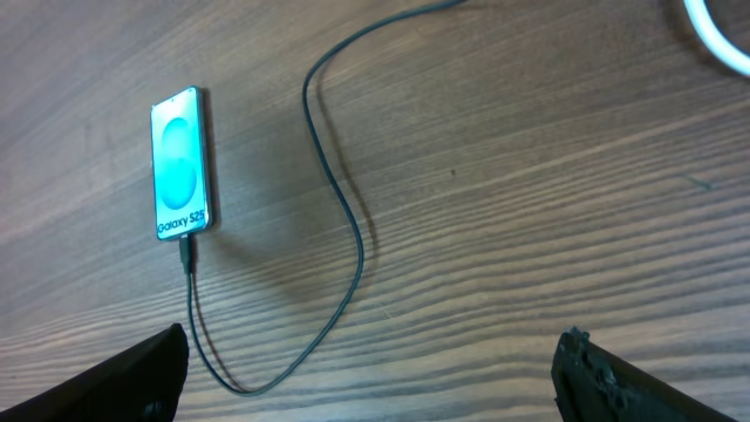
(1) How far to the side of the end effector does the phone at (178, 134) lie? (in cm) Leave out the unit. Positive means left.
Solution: 19
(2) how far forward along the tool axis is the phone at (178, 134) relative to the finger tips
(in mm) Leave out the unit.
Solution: 301
